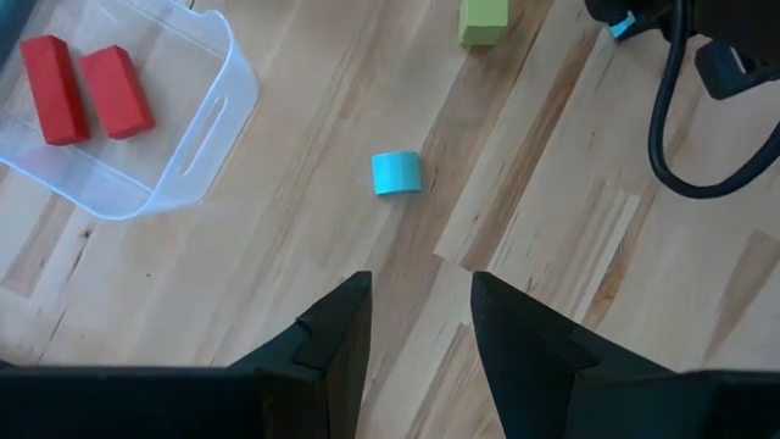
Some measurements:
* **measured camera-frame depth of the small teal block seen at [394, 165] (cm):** 29.8
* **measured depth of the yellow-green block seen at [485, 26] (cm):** 28.6
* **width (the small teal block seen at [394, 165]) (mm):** 35
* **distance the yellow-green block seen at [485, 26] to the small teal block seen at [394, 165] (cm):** 12.0
